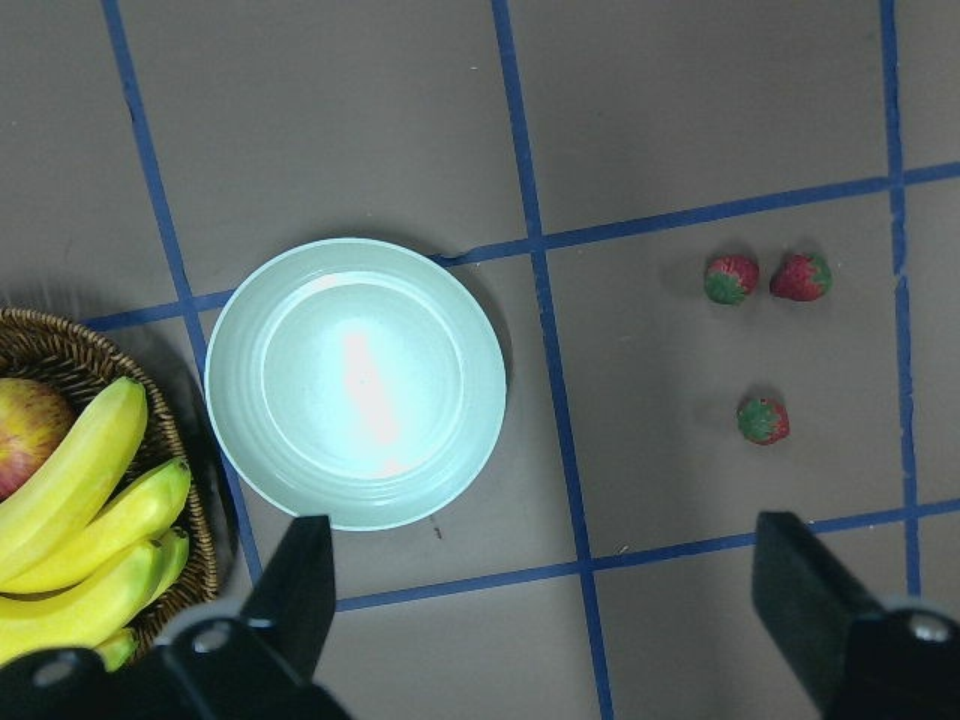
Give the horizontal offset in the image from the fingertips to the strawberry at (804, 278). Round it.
7 in to the right.
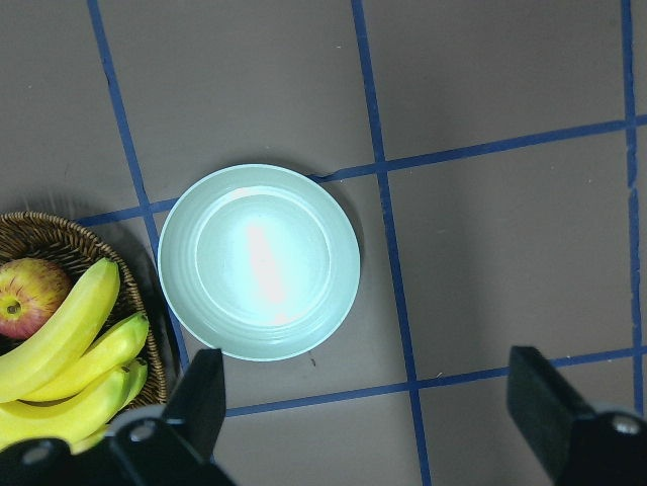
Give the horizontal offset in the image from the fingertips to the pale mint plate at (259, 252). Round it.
4 in to the left.
